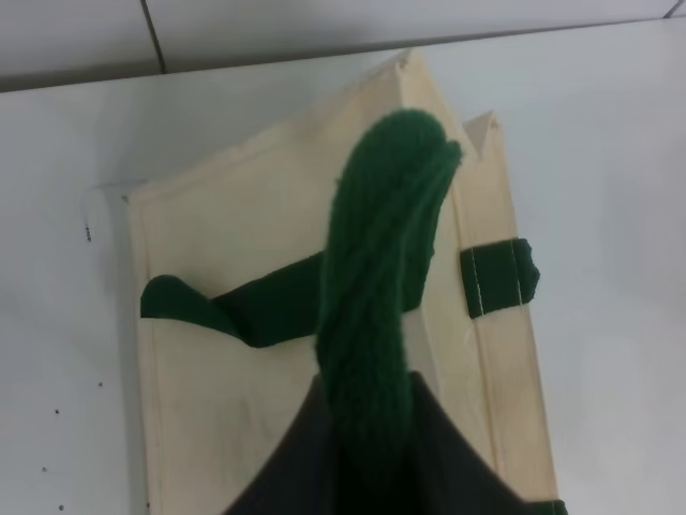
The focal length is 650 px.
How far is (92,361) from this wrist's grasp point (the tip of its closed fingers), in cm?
36.2

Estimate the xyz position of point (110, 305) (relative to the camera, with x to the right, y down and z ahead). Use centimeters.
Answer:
(-16.2, 3.0, 44.6)

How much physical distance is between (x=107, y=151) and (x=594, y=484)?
0.410 m

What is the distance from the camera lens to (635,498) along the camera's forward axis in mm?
447

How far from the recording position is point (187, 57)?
0.526 m

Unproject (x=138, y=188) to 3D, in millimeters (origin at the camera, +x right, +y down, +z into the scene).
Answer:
(-148, -52, 460)

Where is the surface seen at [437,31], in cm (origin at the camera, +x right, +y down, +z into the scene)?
(7.1, -18.5, 52.7)

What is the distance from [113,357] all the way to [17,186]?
0.453 feet

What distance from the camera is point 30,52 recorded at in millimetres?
496

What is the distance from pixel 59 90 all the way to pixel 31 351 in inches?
7.32

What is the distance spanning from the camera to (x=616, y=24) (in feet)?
1.712

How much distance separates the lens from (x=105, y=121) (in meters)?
0.470

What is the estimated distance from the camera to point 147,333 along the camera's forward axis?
1.438 ft

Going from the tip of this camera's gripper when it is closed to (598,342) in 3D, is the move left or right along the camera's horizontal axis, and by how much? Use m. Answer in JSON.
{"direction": "right", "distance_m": 0.175}

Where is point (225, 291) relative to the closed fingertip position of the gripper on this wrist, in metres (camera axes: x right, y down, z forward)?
(-0.082, -0.011, 0.289)

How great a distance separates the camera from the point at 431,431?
9.7 cm

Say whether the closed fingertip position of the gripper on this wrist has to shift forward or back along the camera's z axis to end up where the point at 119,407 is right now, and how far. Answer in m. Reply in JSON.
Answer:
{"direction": "forward", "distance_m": 0.310}

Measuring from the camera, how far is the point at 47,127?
0.466m

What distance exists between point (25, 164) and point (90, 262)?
0.084m

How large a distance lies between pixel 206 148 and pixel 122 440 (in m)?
0.208

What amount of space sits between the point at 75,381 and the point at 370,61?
311 millimetres

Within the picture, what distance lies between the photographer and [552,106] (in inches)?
19.78
